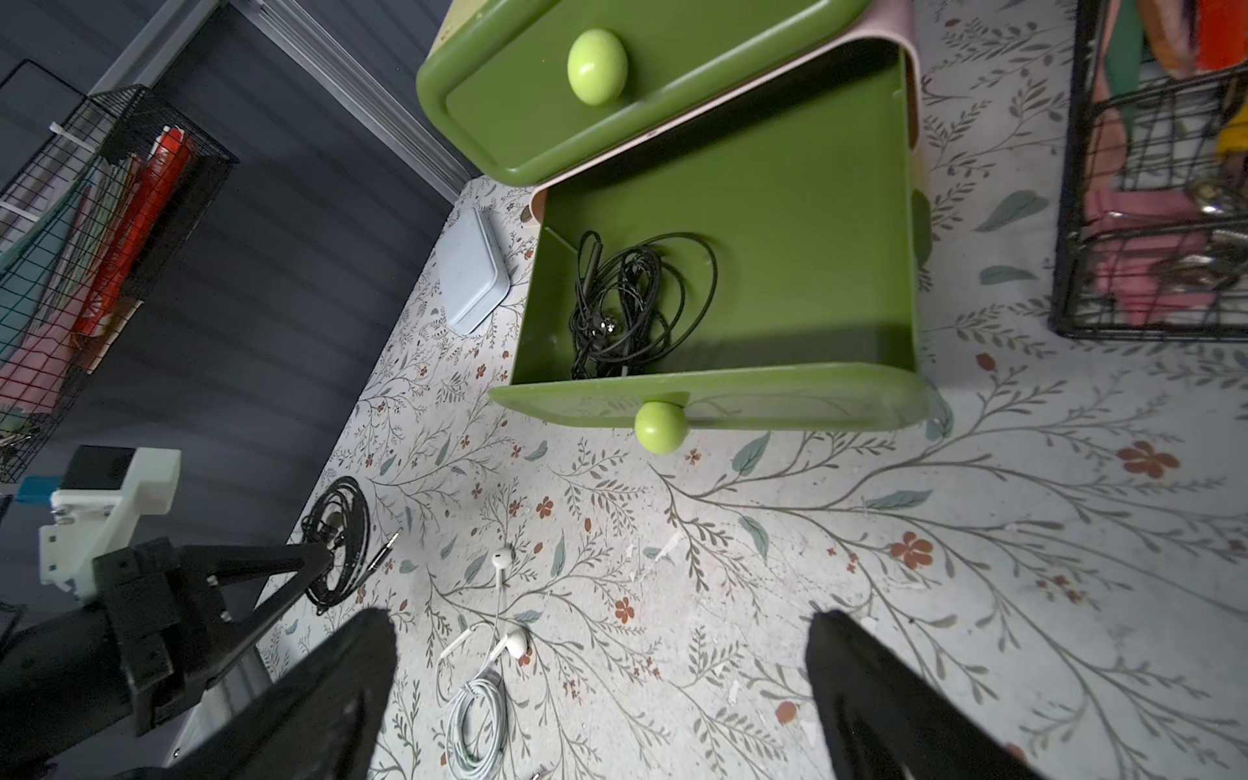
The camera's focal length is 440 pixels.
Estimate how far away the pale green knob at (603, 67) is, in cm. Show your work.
Real size ≈ 2.3 cm
Edge pixels: (567, 67), (627, 67)
Size in the image = 627 − 567 = 60 px
Distance from the camera = focal length × real size ÷ size in the image = 440 × 2.3 ÷ 60 = 16.9 cm
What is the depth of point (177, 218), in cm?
43.7
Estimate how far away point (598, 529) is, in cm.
31.9
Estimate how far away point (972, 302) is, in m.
0.235
